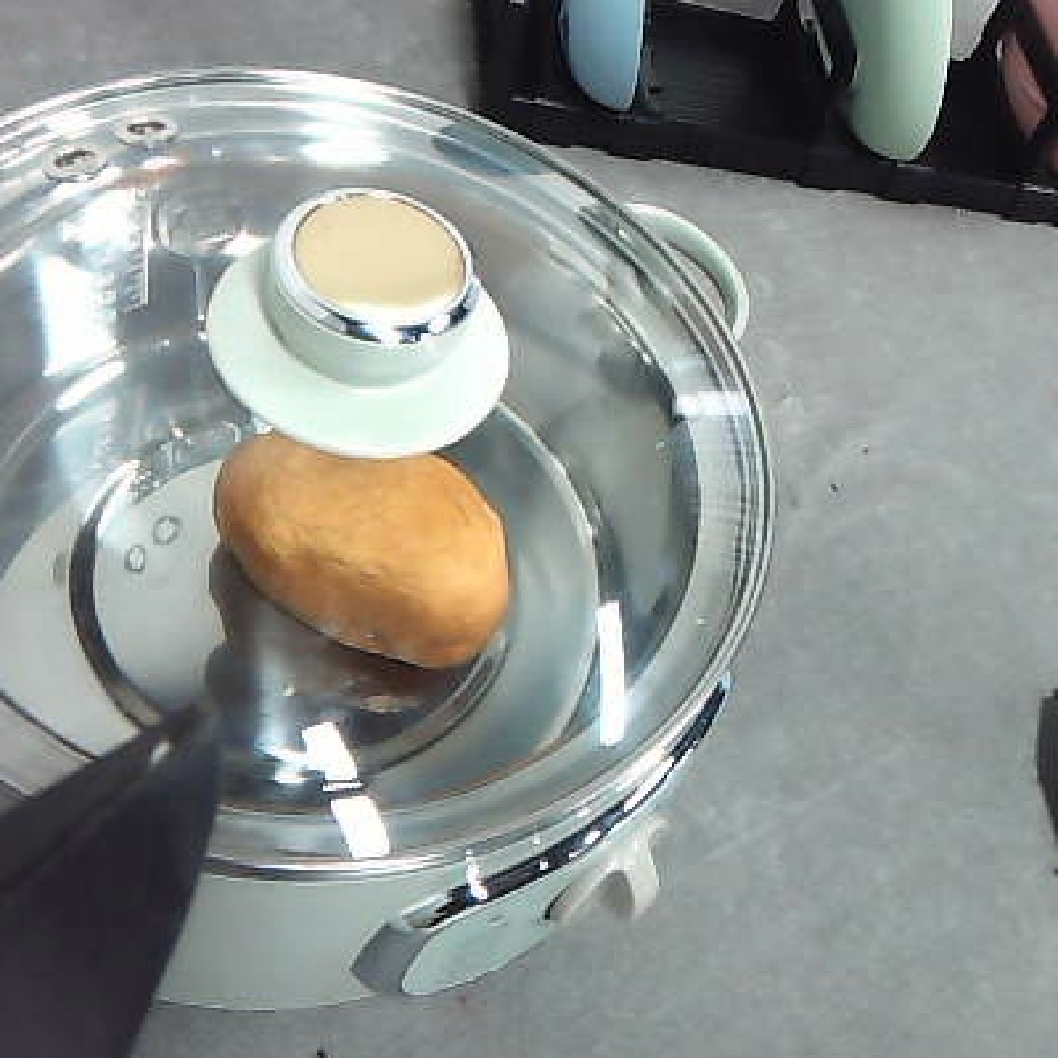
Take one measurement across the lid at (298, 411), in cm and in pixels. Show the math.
Physical size ≈ 20.1 cm
Opposite edges: (192, 699), (414, 98)
Size in pixels = √((414 − 192)² + (699 − 98)²) = 641 px
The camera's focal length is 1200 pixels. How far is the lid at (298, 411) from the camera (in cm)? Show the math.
Distance from the camera = focal length × physical size ÷ size in pixels = 1200 × 20.1 ÷ 641 = 37.6 cm
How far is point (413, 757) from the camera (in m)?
0.383
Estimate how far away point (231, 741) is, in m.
0.367
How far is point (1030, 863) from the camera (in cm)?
46.5
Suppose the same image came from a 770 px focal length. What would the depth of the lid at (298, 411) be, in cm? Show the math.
Distance from the camera = focal length × physical size ÷ size in pixels = 770 × 20.1 ÷ 641 = 24.1 cm
